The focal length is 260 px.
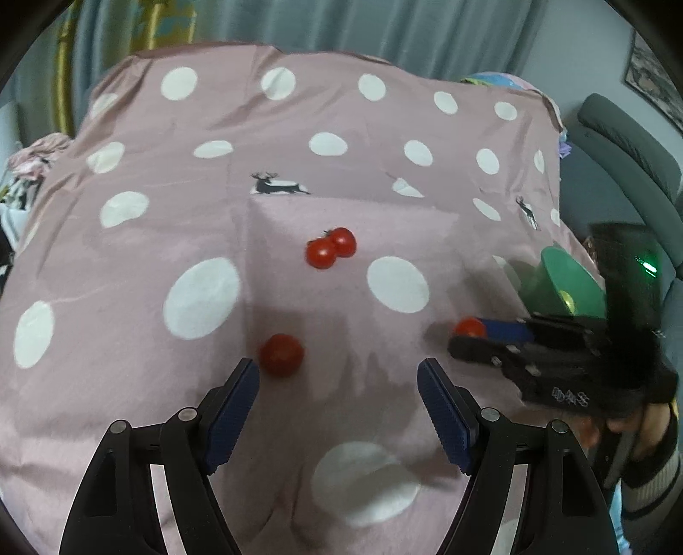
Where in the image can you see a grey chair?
[628,141]

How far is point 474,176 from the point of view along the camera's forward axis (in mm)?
505

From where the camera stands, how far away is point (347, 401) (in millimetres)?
174

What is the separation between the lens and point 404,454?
0.508ft

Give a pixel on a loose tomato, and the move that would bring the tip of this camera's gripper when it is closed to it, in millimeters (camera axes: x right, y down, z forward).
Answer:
(282,355), offset (-36, 7, 33)

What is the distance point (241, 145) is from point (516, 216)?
0.59 m

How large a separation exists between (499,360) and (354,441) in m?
0.11

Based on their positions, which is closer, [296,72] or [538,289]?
[538,289]

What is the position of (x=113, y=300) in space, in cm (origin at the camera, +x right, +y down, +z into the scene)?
(-19.2, 0.8, 16.3)

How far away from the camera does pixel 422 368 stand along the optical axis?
0.11m

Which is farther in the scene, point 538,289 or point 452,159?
point 452,159

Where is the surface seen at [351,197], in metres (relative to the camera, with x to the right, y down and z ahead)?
(0.016, -0.122, 0.326)

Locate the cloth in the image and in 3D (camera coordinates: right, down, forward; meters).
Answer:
(299,171), at (-0.058, -0.174, 0.351)

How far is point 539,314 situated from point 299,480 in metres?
0.22

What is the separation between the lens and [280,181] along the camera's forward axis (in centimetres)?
32.0

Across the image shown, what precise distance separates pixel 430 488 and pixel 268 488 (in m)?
0.09

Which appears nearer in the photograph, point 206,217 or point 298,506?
point 298,506

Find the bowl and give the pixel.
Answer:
(564,284)

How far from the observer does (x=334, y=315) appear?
219mm

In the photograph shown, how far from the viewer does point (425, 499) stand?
0.365 feet

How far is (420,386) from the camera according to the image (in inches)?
4.23
